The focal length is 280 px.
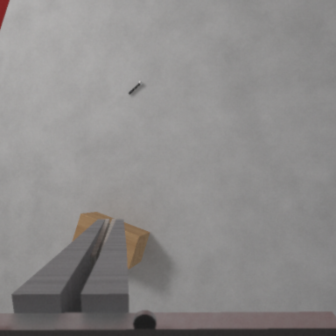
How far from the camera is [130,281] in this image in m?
0.423

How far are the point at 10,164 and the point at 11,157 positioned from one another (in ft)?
0.042

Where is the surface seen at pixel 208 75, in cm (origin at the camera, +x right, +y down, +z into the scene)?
(6.0, -13.7, 42.4)

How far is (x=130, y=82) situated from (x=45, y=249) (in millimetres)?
309

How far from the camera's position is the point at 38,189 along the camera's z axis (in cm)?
47.5

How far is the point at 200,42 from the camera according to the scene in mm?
432

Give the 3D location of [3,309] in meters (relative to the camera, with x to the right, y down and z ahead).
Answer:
(-0.279, 0.240, 0.470)

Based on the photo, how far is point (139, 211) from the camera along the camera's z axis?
429 millimetres

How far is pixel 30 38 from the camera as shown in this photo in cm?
51.0

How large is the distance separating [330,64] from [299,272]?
27.7 cm

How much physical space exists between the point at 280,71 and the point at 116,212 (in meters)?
0.314

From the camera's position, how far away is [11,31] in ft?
1.711

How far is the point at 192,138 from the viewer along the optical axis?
1.380 feet

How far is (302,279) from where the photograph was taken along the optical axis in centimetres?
36.9

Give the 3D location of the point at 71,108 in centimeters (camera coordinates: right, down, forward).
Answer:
(-16.5, -10.2, 47.5)

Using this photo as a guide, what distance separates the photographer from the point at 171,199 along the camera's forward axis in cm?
41.9
